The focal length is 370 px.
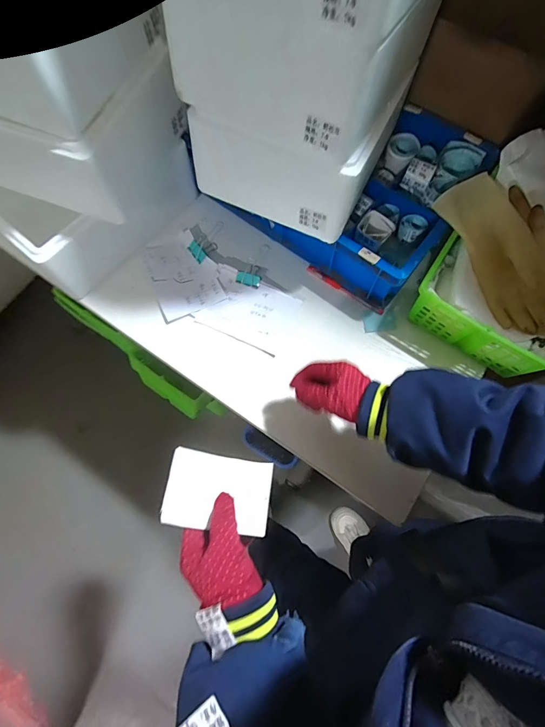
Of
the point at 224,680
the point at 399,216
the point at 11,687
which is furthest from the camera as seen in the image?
the point at 11,687

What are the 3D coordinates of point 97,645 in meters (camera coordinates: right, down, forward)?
(-0.519, 0.834, 1.090)

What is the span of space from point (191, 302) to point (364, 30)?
1.366 ft

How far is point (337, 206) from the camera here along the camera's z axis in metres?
0.468

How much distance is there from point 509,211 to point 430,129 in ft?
0.712

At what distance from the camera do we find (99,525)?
119.0 cm

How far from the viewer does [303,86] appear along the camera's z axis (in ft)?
1.168

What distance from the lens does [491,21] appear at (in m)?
0.508

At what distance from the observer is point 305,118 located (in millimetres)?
383

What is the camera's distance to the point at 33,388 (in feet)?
4.401

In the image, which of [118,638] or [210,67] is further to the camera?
[118,638]

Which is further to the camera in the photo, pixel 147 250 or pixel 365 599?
pixel 147 250

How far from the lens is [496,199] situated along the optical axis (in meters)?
0.532

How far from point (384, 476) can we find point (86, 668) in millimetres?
1143

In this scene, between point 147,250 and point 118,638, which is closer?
point 147,250

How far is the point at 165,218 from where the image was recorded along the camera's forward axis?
65.1 cm

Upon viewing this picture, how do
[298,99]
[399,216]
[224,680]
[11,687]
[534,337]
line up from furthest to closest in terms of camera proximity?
[11,687], [399,216], [534,337], [298,99], [224,680]

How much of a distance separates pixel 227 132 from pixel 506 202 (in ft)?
1.316

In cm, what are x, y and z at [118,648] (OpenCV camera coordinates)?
(-45.7, 84.7, 109.5)

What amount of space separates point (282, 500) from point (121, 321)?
2.769 feet

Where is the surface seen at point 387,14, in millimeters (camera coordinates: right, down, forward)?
(88, -266, 281)

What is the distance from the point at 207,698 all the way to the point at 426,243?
582mm

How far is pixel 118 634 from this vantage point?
3.625 feet
